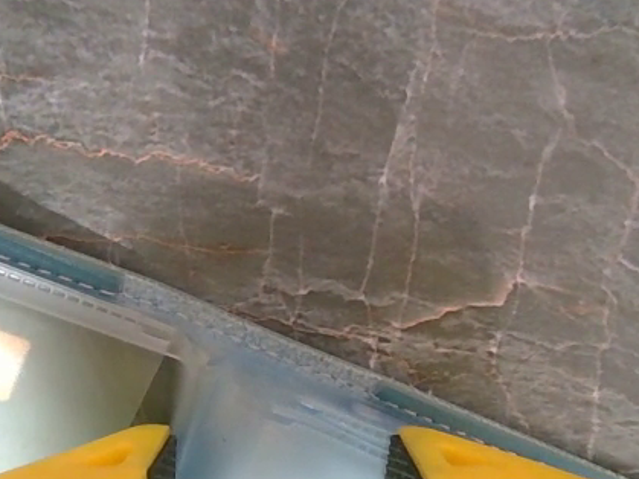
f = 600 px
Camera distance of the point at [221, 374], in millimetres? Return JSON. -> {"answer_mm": 89}
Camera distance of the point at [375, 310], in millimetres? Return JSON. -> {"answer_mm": 92}
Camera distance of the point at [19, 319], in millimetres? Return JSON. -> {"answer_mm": 83}
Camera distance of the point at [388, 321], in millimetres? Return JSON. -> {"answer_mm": 93}
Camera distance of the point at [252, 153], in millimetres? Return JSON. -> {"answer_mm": 84}
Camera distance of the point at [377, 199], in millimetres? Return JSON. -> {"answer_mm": 87}
